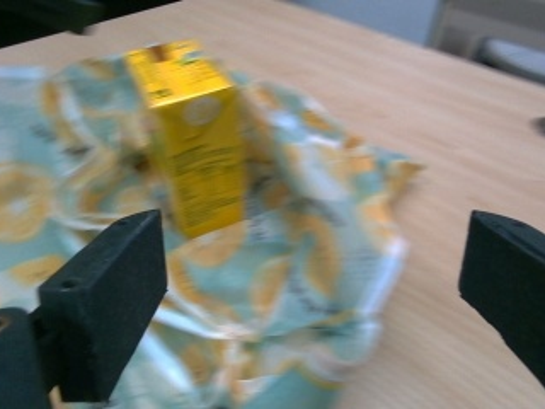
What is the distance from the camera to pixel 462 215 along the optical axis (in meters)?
0.267

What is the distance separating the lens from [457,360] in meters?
0.192

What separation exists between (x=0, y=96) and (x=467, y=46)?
1.883m

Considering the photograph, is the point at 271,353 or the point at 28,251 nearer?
the point at 271,353

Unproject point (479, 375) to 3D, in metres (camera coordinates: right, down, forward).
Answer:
(0.106, 0.088, 0.187)

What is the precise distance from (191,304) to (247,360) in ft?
0.140

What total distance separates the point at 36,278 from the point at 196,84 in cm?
14.8

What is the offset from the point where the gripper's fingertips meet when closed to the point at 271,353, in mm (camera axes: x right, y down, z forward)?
(-12, 67, 70)

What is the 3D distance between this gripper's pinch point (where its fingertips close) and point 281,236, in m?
0.118

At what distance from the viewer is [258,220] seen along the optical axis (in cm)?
23.7

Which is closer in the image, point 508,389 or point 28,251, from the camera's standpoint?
point 508,389

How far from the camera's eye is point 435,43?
53.16 inches

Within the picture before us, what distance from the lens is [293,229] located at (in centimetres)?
22.7

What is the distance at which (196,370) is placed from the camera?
0.181m

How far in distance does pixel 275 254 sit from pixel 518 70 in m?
1.843

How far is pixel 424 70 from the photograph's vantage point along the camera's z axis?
0.433 meters

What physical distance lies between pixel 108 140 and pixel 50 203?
5.5 centimetres

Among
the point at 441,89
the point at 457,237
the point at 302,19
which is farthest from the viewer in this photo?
the point at 302,19

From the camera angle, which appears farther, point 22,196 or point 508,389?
point 22,196

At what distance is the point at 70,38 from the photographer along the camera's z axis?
48.1 centimetres

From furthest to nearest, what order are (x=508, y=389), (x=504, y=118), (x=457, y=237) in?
1. (x=504, y=118)
2. (x=457, y=237)
3. (x=508, y=389)

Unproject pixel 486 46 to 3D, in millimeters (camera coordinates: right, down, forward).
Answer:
(1007, -742, 1709)

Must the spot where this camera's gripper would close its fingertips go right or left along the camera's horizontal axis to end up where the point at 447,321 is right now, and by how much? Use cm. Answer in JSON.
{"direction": "right", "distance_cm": 8.8}

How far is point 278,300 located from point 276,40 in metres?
0.392

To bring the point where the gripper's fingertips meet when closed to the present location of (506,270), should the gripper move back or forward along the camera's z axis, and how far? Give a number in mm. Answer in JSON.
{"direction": "back", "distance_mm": 33}

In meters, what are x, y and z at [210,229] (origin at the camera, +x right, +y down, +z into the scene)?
(-0.038, 0.015, 0.229)

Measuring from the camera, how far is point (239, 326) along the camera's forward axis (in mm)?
193
